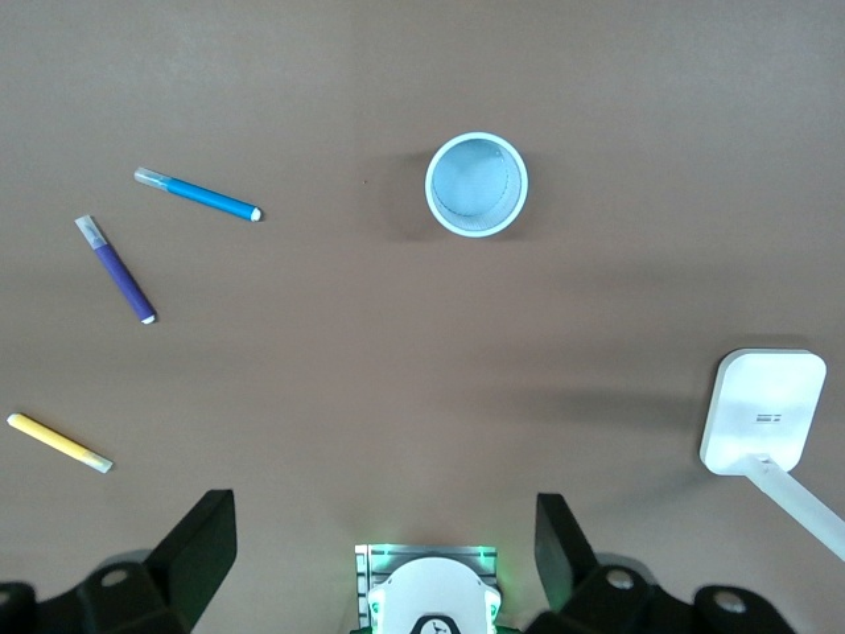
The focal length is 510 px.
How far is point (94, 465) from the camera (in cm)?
65.6
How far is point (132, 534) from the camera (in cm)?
70.4
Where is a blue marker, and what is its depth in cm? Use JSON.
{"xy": [145, 177], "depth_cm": 54.1}
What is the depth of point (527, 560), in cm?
71.0
